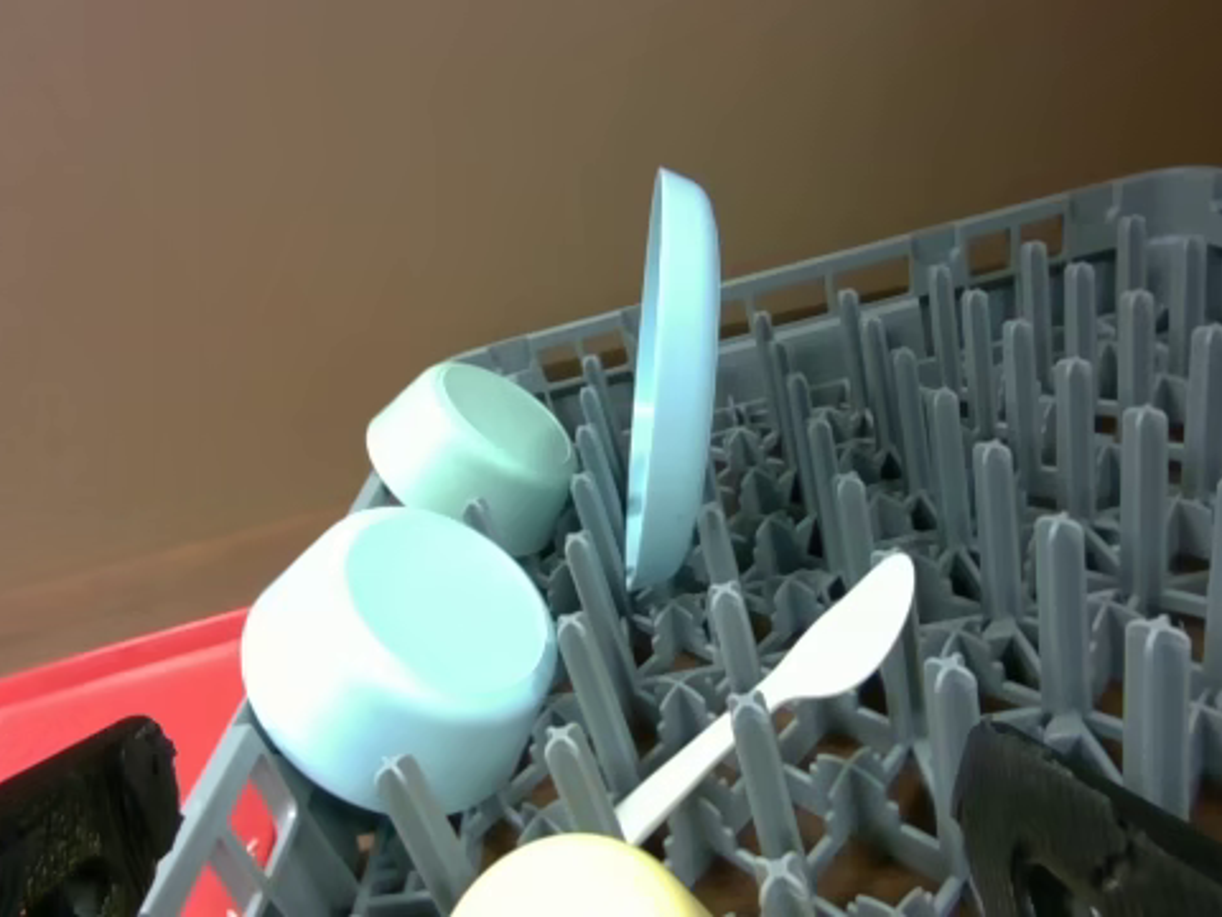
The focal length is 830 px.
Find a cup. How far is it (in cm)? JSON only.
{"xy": [400, 635], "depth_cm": 27.6}
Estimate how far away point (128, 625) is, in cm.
58.0
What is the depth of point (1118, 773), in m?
0.259
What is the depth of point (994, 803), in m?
0.087
